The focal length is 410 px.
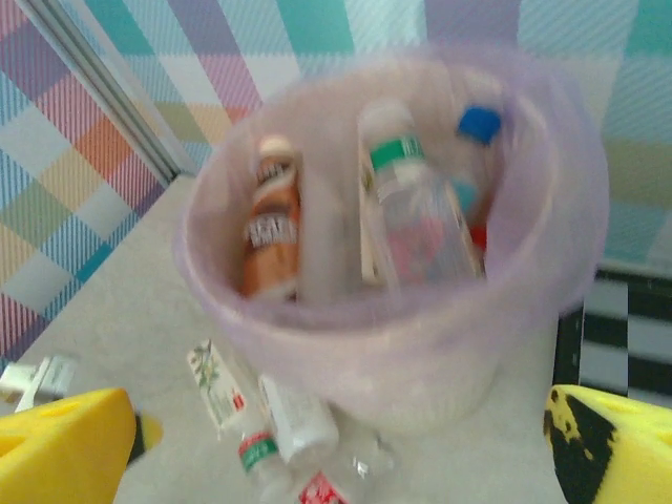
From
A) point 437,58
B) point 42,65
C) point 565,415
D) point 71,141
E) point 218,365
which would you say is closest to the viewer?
point 565,415

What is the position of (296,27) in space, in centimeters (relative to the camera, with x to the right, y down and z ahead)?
(-4.1, -26.6, 48.3)

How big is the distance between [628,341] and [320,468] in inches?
13.38

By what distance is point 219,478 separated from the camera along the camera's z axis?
18.97 inches

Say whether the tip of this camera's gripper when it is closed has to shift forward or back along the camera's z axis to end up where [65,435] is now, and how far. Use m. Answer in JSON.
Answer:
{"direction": "back", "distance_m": 0.021}

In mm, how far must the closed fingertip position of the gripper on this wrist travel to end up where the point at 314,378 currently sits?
172

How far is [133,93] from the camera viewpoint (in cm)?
74.9

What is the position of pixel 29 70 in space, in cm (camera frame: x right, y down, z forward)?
(-47.9, -29.0, 65.0)

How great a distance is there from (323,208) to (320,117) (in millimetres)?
101

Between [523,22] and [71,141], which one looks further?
[71,141]

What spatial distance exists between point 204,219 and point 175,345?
370 mm

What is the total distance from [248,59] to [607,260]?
0.546 m

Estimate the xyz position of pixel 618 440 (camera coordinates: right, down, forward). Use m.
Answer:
(0.049, 0.032, 0.070)

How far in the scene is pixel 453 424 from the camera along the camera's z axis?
448 millimetres

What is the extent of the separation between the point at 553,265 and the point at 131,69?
737 mm

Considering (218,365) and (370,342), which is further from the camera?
(218,365)

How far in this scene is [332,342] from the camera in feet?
0.714

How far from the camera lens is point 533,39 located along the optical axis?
0.376 m

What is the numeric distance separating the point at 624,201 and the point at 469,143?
252 mm

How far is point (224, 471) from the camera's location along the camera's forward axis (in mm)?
485

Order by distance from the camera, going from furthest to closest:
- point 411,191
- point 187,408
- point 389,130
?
point 187,408 → point 389,130 → point 411,191

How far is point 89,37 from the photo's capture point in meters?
0.674

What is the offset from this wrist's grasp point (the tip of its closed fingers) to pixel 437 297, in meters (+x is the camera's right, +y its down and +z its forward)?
(0.053, -0.013, 0.117)

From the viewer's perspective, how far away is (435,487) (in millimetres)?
420

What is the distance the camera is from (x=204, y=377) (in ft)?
1.633

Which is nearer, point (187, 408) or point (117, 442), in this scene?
point (117, 442)

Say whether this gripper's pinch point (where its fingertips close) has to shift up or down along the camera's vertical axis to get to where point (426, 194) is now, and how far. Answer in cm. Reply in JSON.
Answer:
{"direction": "up", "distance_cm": 7.3}
